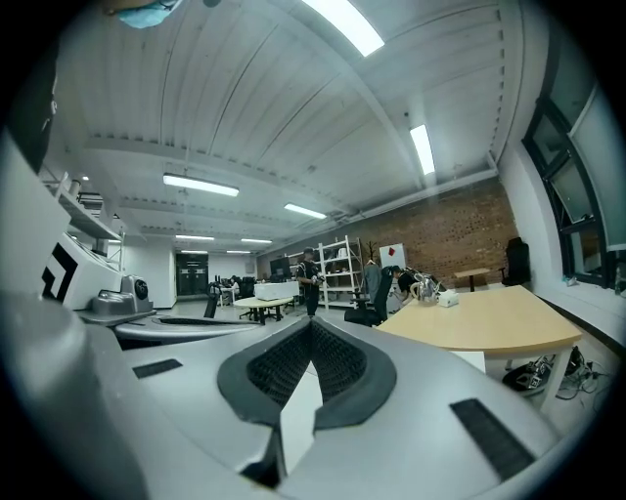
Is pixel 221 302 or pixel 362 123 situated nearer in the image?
pixel 362 123

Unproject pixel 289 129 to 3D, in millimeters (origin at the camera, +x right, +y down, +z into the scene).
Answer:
(-306, -1454, 1554)

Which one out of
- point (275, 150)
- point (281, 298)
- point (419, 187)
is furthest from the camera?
point (419, 187)

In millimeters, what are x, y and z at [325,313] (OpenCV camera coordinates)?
(301, 1772, 3610)

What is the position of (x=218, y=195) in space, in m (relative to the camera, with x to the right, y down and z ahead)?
(-2.020, -1.062, 2.747)

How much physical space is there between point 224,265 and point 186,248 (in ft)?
5.762

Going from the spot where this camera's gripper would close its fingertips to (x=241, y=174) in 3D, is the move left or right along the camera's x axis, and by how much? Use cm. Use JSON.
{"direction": "left", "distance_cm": 110.6}

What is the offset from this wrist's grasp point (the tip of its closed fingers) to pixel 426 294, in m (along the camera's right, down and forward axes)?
(0.904, 0.335, 0.864)

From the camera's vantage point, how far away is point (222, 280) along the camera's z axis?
17.083 ft

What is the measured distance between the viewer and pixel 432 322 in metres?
0.647

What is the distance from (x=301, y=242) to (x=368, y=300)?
4.511m

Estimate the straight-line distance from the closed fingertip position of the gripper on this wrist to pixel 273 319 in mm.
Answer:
3786

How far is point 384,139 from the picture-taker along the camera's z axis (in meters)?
1.751

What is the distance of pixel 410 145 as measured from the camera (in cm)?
183.0

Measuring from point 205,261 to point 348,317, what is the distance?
6451 millimetres

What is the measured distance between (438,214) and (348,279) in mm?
2907

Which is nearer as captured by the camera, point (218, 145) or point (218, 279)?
point (218, 145)

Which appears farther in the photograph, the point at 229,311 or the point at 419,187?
the point at 229,311

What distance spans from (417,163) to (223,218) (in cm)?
455.2

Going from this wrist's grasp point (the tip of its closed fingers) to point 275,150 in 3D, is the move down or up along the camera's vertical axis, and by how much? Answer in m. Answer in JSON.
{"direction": "up", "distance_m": 1.421}

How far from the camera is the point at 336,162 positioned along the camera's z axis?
2.260 m

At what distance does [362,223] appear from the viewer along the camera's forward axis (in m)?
4.124

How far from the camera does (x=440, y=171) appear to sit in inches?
94.38

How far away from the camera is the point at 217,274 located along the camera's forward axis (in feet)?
18.254

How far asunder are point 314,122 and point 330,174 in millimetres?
1143

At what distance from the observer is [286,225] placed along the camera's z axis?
187.26 inches

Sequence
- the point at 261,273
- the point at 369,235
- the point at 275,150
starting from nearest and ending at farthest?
the point at 275,150
the point at 369,235
the point at 261,273
